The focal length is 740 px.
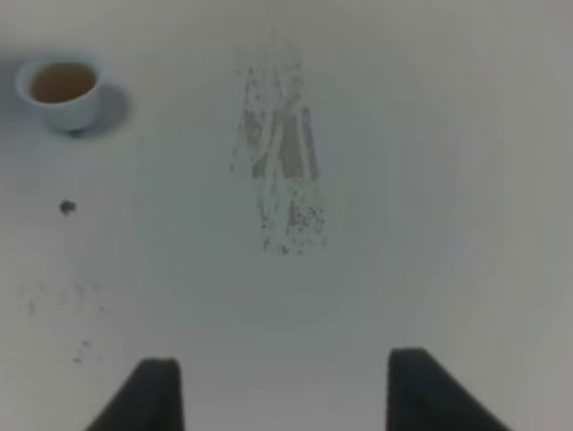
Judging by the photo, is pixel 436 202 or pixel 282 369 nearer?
pixel 282 369

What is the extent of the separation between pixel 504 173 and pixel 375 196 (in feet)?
0.283

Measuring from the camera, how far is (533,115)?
0.521 meters

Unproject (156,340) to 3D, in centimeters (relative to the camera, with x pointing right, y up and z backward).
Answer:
(-7.3, -7.0, -41.2)

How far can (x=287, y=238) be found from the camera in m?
0.455

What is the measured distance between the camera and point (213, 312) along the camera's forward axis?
42.3 centimetres

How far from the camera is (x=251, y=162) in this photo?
49.4cm

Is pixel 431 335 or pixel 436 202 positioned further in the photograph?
pixel 436 202

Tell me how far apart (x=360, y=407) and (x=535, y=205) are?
0.584ft

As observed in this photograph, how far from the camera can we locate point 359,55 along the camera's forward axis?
1.839 ft

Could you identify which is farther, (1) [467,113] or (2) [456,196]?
(1) [467,113]

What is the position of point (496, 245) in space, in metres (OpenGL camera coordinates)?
(0.126, -0.018, -0.452)

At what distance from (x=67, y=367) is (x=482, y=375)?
0.729 feet

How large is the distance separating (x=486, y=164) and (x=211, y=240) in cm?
18.7

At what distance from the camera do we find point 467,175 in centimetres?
48.6

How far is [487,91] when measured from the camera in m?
0.535

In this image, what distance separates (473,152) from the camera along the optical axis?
0.499 meters
